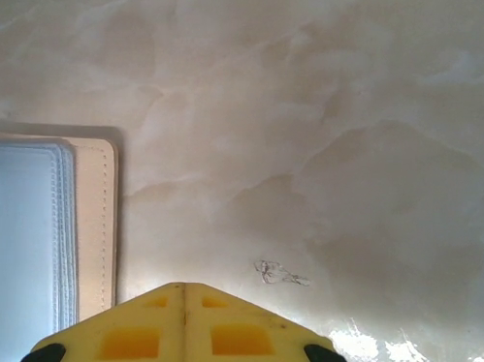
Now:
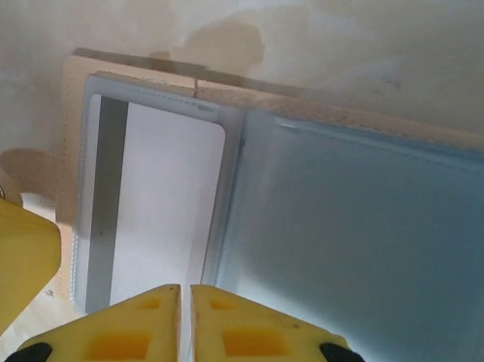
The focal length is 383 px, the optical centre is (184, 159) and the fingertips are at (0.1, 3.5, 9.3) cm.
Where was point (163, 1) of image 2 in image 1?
out of view
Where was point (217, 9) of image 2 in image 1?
out of view
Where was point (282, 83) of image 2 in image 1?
out of view
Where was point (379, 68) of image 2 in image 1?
[0, 105]
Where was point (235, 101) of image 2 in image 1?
out of view
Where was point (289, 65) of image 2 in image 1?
out of view
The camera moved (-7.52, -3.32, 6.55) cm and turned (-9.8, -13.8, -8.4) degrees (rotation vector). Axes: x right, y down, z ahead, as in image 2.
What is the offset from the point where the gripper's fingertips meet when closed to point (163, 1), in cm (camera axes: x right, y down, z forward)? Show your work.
In image 1: out of view, so can't triangulate
Depth ≈ 11.8 cm
Right of the camera = (x - centre x) · depth / focal length = (163 - 184) · 11.8 / 383 = -0.6 cm
Down from the camera = (y - centre y) · depth / focal length = (1 - 159) · 11.8 / 383 = -4.9 cm
From the fingertips = (right, down, depth) - fingertips = (-0.6, -4.9, 11.8) - (0.1, 3.5, 9.3) = (-0.7, -8.4, 2.5) cm
Is that point where the fingertips would close? no
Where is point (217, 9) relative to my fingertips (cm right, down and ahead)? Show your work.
In image 1: out of view, so can't triangulate
Depth ≈ 10.9 cm
Right of the camera = (x - centre x) · depth / focal length = (217 - 184) · 10.9 / 383 = 0.9 cm
Down from the camera = (y - centre y) · depth / focal length = (9 - 159) · 10.9 / 383 = -4.3 cm
From the fingertips = (right, down, depth) - fingertips = (0.9, -4.3, 10.9) - (0.1, 3.5, 9.3) = (0.8, -7.8, 1.6) cm
Is that point where the fingertips would close? no
